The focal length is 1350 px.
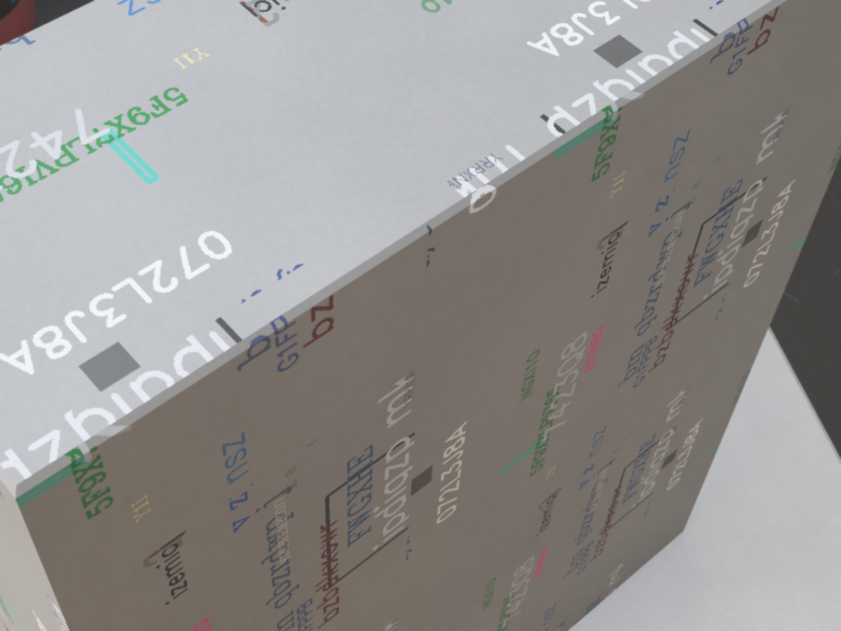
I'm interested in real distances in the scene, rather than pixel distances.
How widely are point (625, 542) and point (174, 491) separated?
0.19 meters

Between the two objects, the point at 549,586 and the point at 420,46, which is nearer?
the point at 420,46

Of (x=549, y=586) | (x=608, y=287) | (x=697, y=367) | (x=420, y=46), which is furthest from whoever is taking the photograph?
(x=549, y=586)

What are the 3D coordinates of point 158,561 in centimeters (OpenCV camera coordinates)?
(-3.2, 3.0, 16.3)

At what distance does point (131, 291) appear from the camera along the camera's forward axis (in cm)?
14.8

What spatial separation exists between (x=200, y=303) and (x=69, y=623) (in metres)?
0.04

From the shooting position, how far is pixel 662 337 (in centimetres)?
24.1

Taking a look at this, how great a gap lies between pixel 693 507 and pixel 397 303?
0.21 m

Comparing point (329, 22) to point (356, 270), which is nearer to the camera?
point (356, 270)

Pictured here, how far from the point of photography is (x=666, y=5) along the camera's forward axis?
181 millimetres

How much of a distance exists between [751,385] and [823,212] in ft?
1.39

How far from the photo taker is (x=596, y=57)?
6.84 inches

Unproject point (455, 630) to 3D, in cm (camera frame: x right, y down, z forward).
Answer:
(0.7, 6.3, 27.1)

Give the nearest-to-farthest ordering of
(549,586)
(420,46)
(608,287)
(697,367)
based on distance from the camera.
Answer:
1. (420,46)
2. (608,287)
3. (697,367)
4. (549,586)

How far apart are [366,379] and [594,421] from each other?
86mm

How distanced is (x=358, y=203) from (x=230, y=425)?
0.097ft

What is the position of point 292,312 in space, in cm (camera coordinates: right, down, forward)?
(-1.4, 0.0, 14.8)

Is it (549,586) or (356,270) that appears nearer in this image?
(356,270)

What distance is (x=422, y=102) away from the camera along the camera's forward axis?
168mm

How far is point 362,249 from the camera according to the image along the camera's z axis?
0.15 meters

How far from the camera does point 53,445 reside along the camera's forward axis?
0.14m

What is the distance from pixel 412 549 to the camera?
222 millimetres

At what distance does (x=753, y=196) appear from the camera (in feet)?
0.74
